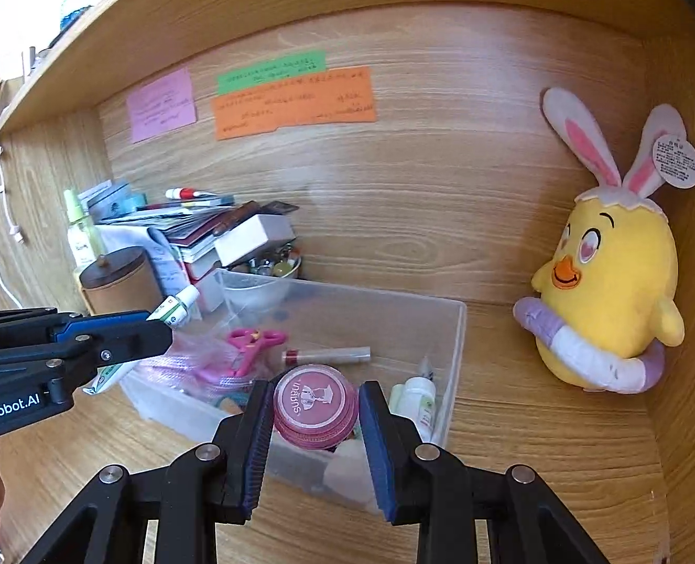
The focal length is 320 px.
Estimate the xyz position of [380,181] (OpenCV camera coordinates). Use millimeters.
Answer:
(38, -113, 351)

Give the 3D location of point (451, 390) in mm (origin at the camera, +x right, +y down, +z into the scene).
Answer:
(62, 62, 174)

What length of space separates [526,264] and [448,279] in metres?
0.100

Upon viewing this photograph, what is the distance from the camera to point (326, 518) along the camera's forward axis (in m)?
0.171

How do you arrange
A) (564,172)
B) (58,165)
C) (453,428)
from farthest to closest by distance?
(58,165), (564,172), (453,428)

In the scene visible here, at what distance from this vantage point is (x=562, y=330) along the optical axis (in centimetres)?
20.2

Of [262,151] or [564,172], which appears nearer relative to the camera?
[564,172]

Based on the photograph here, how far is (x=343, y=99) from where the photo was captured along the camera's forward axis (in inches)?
12.40

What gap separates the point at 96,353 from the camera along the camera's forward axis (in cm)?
10.5

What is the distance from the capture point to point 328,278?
0.427 meters

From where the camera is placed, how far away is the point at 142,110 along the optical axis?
37.4 cm

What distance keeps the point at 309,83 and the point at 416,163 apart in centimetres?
14.8

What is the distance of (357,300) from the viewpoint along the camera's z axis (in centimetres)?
28.3

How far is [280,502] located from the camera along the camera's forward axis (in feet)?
0.595

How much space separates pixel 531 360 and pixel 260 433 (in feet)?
0.955

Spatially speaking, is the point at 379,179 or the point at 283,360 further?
the point at 379,179

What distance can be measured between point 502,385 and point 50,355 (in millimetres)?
319

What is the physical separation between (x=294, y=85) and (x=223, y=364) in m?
0.305

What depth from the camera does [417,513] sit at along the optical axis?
0.061 m

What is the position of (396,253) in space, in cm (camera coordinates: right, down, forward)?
(5.9, -3.5, 38.6)

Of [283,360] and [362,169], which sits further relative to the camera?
[362,169]

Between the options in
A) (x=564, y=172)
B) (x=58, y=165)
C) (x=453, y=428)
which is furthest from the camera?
(x=58, y=165)

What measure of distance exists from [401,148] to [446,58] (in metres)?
0.116
